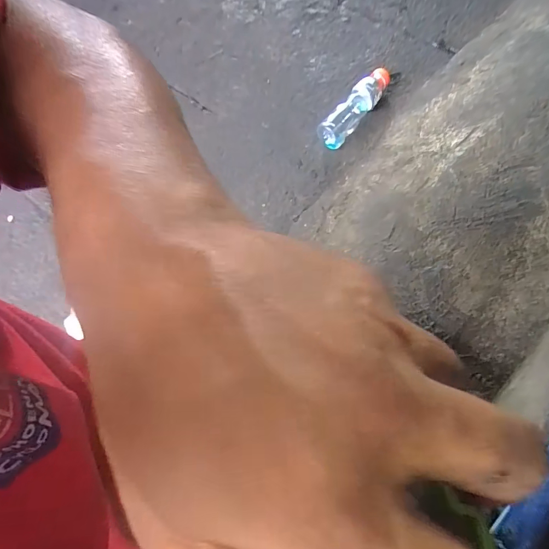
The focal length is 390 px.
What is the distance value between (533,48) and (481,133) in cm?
20.8

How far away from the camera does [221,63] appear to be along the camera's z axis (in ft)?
3.06

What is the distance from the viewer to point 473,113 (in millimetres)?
642

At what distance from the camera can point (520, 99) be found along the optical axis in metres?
0.60

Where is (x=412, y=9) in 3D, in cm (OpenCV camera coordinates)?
(30.3, -57.7, 83.1)

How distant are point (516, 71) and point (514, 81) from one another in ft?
0.09

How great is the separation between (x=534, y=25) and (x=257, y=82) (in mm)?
561

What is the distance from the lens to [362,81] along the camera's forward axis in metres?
0.77

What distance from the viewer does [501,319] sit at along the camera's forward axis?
21.18 inches

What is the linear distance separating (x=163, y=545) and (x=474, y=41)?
966 mm

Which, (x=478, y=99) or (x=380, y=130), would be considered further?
(x=380, y=130)

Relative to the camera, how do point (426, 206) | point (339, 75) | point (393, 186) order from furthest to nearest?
point (339, 75) > point (393, 186) > point (426, 206)

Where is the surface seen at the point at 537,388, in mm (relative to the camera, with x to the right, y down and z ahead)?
(305, 132, 429)

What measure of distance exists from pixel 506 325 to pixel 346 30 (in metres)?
0.72

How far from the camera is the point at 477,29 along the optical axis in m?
0.79

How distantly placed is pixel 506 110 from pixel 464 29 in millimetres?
318

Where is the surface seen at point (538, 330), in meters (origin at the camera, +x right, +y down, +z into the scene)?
(0.368, 0.078, 0.515)

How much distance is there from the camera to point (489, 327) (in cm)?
54.3

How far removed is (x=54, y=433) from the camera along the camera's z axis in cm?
21.9

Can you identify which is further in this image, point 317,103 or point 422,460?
point 317,103

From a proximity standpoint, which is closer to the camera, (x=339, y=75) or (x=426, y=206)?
(x=426, y=206)

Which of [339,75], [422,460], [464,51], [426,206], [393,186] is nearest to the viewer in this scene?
[422,460]

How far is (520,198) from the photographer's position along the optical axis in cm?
55.5
